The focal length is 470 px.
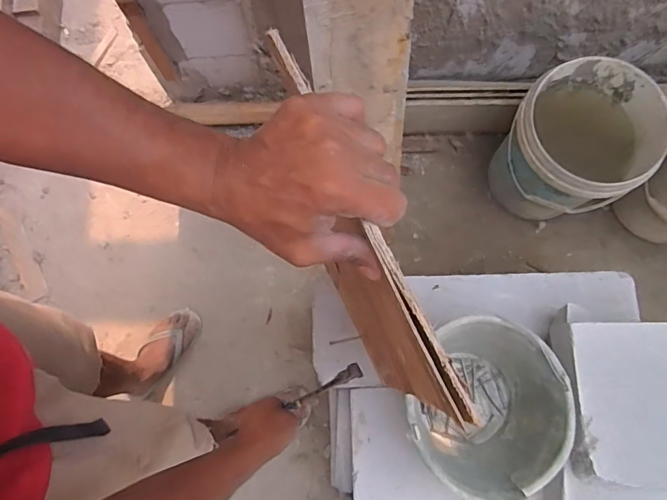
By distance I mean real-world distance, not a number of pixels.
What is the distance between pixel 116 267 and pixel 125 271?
2.7 cm

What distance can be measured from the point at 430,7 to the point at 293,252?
3.315ft

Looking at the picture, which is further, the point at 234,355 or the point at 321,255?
the point at 234,355

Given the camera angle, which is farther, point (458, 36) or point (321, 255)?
point (458, 36)

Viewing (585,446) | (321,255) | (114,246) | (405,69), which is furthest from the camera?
(114,246)

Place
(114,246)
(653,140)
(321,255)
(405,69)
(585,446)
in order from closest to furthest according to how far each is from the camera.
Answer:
(321,255), (585,446), (405,69), (653,140), (114,246)

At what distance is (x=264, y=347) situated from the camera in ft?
4.209

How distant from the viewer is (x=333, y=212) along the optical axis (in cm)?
29.6

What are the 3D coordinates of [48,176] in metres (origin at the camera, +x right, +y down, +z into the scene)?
(-0.835, -0.214, 1.369)

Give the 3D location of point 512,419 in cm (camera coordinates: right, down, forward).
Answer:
(30.5, 29.0, 81.2)

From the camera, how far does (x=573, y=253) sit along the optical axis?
1338mm

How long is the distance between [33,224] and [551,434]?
141.3cm

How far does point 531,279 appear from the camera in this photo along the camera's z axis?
35.09 inches

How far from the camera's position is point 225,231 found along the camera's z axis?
135.6 cm

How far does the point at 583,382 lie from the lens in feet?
2.310

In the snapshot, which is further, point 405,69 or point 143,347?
point 143,347

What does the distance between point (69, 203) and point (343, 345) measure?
0.980 meters

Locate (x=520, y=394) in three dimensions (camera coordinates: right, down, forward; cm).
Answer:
(31.3, 24.2, 79.4)

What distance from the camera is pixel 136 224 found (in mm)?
1353

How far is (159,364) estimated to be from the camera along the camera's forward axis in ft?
3.884

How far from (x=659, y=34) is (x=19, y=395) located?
1.606m

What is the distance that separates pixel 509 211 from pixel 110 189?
1.155m

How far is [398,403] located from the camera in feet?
2.732
